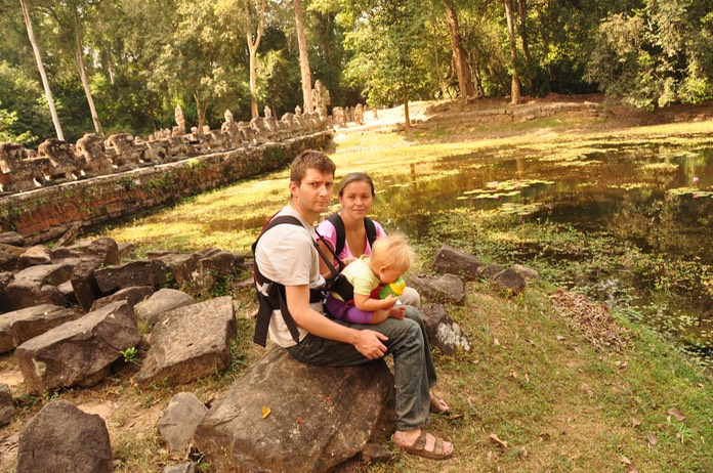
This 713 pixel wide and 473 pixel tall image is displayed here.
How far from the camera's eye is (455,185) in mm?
11016

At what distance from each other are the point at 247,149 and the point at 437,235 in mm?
11464

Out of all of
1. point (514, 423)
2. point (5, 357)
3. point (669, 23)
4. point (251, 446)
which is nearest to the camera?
point (251, 446)

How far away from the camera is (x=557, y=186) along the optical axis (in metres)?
9.71

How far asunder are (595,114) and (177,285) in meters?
20.2

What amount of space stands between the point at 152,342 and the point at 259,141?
1639 centimetres

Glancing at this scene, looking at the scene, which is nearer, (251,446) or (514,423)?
(251,446)

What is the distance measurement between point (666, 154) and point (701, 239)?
7234 mm

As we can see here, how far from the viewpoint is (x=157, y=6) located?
2892 cm

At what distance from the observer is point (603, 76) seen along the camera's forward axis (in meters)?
19.8

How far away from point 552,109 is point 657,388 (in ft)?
65.7

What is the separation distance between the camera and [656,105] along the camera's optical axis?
19453 mm

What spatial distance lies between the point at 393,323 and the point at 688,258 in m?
4.75

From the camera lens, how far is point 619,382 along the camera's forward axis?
3.49 meters

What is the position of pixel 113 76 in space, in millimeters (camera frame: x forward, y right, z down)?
(35094, -18324, -12074)

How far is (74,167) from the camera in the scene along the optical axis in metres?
10.6

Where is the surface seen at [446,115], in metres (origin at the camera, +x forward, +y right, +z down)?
(24.19, 4.65, -6.30)

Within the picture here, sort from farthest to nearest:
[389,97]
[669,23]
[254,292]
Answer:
1. [389,97]
2. [669,23]
3. [254,292]

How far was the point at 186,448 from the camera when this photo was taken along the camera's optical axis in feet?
8.58

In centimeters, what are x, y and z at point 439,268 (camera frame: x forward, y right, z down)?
(544, 97, 38)

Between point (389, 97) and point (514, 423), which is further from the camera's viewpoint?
point (389, 97)

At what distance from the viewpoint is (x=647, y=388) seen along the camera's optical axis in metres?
3.42

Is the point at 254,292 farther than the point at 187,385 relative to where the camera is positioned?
Yes
